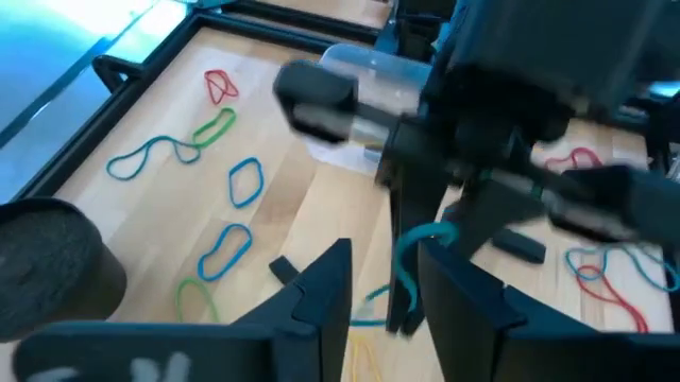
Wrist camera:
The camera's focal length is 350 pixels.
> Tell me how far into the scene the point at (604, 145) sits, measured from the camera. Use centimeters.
47.4
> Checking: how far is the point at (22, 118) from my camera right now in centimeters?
156.2
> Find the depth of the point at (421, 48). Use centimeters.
48.6
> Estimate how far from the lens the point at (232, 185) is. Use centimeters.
42.7
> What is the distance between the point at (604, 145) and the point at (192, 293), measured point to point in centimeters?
56.1
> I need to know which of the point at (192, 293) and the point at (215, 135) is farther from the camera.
point at (215, 135)
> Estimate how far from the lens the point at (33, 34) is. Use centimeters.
185.2
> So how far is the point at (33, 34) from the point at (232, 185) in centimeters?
226.8
